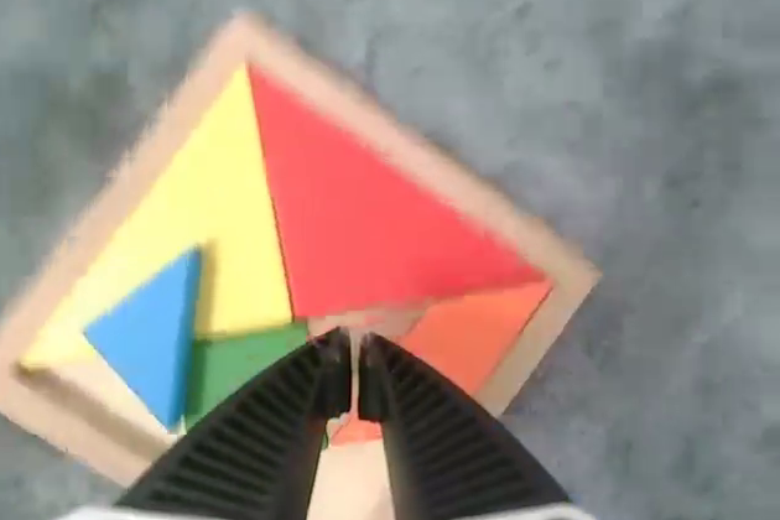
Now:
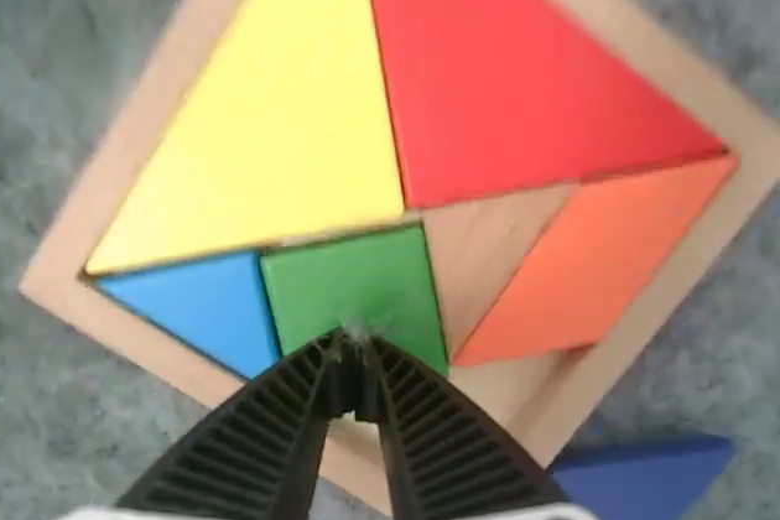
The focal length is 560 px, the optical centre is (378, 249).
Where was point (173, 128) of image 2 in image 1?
[106, 256]
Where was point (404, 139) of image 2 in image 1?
[292, 266]
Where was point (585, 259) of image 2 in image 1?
[437, 360]
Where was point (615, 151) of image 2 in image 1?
[456, 276]
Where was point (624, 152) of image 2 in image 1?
[462, 277]
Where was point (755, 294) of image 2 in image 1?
[582, 386]
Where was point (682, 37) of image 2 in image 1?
[509, 189]
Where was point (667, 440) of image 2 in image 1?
hidden
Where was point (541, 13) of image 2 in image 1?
[395, 175]
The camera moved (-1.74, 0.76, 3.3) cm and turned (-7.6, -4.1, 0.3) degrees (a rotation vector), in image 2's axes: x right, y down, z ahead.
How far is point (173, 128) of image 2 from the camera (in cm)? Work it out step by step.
Match in image 1: (106, 256)
Lens distortion: small
Corrected for the turn = (106, 256) rotated by (7.6, 4.1, -0.3) degrees = (152, 184)
Parallax in y = 184 - 128 = 56 px
Pixels from centre = 184 - 249 = -65 px
Depth = (focal length × move down - pixels from centre × move ahead) / parallax = (560 × 0.76 - (-65) × 3.3) / 56 = (425.6 - (-214.5)) / 56 = 640.1 / 56 = 11.4 cm
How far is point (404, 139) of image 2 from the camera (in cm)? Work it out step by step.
Match in image 1: (292, 266)
Lens distortion: small
Corrected for the turn = (292, 266) rotated by (7.6, 4.1, -0.3) degrees = (332, 192)
Parallax in x = 332 - 404 = -72 px
Pixels from centre = 332 - 378 = -46 px
Depth = (focal length × move right - pixels from centre × move ahead) / parallax = (560 × (-1.74) - (-46) × 3.3) / (-72) = (-974.4 - (-151.8)) / (-72) = -822.6 / (-72) = 11.4 cm
